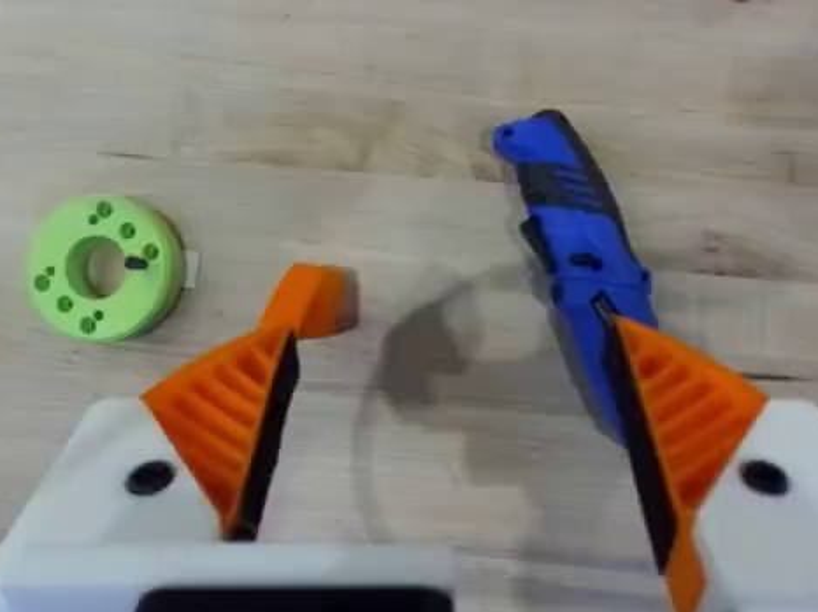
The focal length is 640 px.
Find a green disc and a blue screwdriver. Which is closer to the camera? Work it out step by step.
Green disc: at (104, 265), depth ~ 39.8 cm
Blue screwdriver: at (574, 263), depth ~ 35.2 cm
Depths: 35.2 < 39.8
Answer: blue screwdriver
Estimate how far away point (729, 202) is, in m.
0.384
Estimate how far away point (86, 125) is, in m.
0.403
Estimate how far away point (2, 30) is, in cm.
40.7
